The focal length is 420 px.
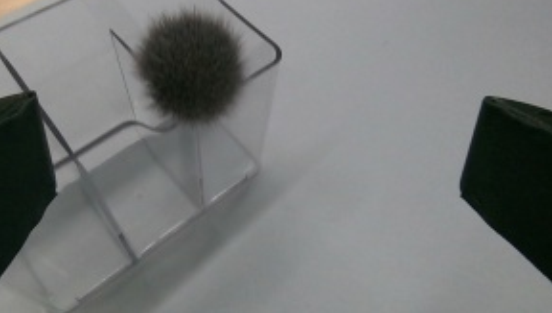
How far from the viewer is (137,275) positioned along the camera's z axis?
0.193m

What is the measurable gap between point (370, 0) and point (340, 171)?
5.91 inches

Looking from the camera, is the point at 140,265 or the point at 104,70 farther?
the point at 140,265

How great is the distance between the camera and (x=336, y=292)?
201mm

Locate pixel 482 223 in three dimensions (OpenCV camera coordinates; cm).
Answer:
(10.6, 3.5, 22.7)

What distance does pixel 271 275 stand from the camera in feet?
0.659

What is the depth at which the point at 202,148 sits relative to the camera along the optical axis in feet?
0.528

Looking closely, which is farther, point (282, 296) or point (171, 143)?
point (282, 296)

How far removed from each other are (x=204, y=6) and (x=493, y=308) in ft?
0.626

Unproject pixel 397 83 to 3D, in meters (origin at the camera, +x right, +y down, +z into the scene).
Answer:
(0.076, -0.047, 0.273)

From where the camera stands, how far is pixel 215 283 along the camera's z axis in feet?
0.643

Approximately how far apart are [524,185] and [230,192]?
0.157 metres

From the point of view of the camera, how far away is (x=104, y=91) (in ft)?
0.603

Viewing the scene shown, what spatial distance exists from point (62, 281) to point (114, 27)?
0.355ft

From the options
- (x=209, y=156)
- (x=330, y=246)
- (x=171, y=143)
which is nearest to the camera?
(x=171, y=143)

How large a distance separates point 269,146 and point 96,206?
117 millimetres

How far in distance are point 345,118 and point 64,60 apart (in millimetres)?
160

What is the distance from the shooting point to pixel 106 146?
0.116 meters

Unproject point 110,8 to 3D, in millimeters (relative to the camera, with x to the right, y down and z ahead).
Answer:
(-65, -58, 155)

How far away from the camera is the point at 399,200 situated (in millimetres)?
229

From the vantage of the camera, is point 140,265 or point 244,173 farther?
point 244,173

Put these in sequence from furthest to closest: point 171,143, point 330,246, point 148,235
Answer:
point 330,246
point 148,235
point 171,143

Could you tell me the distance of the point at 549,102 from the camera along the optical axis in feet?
0.906
